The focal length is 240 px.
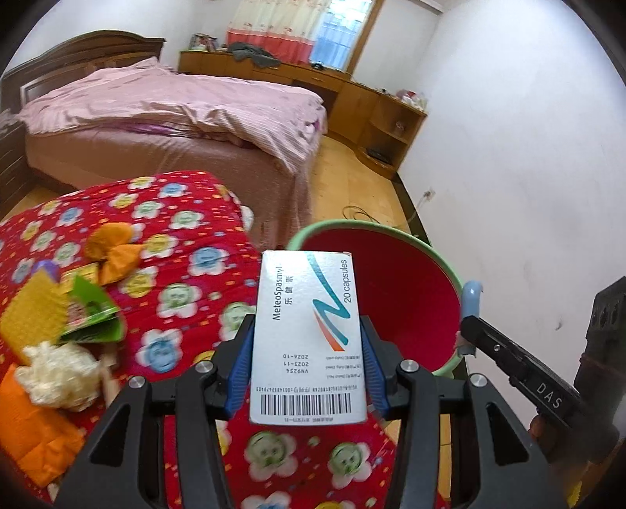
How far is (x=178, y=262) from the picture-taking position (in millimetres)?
210

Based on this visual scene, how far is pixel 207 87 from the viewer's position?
112.8 centimetres

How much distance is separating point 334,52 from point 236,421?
146.93 inches

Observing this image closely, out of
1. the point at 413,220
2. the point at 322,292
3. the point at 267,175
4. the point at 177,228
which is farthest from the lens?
the point at 413,220

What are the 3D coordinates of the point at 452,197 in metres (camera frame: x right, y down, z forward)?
(0.867, -0.375, 1.248)

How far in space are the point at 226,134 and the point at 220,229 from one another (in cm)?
56.9

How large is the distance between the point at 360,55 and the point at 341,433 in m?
3.56

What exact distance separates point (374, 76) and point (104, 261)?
3.45 metres

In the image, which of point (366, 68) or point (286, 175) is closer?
point (286, 175)

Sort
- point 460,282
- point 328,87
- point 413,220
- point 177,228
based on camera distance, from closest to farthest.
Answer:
point 177,228 → point 460,282 → point 413,220 → point 328,87

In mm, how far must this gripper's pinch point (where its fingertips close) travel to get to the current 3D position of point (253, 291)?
100

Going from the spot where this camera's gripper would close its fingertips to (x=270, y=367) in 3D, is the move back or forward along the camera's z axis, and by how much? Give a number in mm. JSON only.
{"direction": "back", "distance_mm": 37}

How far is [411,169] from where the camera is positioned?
74.75 inches

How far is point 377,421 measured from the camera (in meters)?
0.16

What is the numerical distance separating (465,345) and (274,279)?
0.506 ft

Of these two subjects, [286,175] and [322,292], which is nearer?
[322,292]

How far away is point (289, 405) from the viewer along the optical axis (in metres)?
0.09

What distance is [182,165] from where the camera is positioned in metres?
0.68

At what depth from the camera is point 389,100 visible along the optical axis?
2028 mm

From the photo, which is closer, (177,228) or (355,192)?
(177,228)

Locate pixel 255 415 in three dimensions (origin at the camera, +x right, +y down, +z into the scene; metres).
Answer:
(-0.022, 0.063, 0.081)

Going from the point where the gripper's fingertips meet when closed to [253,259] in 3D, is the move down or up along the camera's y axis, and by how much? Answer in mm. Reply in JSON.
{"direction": "up", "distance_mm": 35}

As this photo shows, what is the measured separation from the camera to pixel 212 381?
71 millimetres

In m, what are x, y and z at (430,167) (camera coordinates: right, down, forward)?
(0.918, -0.693, 1.570)

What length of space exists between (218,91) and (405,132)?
1.87 m

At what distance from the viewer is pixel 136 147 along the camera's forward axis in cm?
63.0

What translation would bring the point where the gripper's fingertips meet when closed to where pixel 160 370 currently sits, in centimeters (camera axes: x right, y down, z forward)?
(-11.0, 4.8, 0.8)
